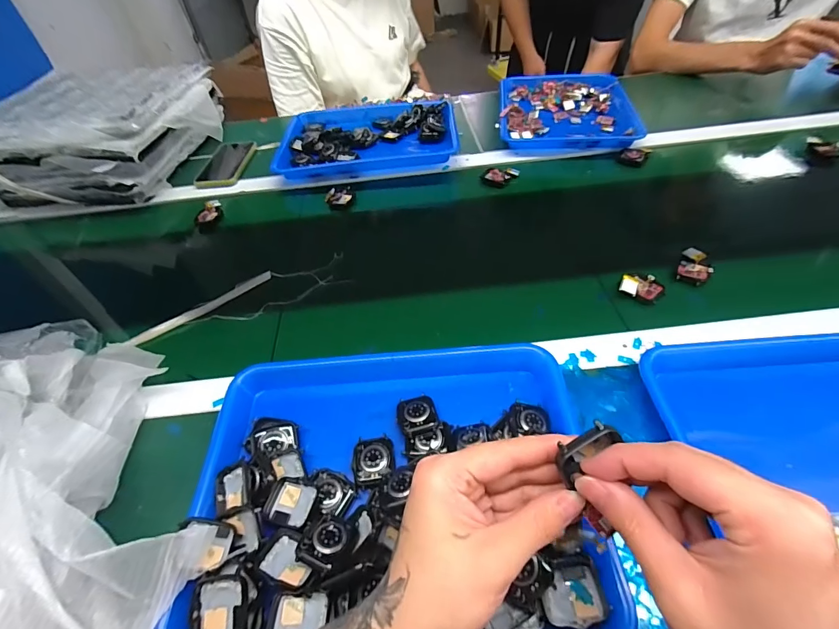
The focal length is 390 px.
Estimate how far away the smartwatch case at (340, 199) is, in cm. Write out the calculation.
Edge pixels: (325, 198), (355, 198)
Real size ≈ 5.2 cm
Apparent size = 355 − 325 = 30 px
Depth = focal length × real size / apparent size = 390 × 5.2 / 30 = 67.6 cm
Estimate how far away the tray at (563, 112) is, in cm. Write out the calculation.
Edge pixels: (498, 125), (643, 121)
Real size ≈ 28.6 cm
Apparent size = √((643 − 498)² + (125 − 121)²) = 145 px
Depth = focal length × real size / apparent size = 390 × 28.6 / 145 = 76.9 cm
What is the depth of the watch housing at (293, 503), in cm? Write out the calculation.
Edge pixels: (300, 481), (279, 526)
Real size ≈ 4.2 cm
Apparent size = √((300 − 279)² + (526 − 481)²) = 50 px
Depth = focal length × real size / apparent size = 390 × 4.2 / 50 = 32.8 cm
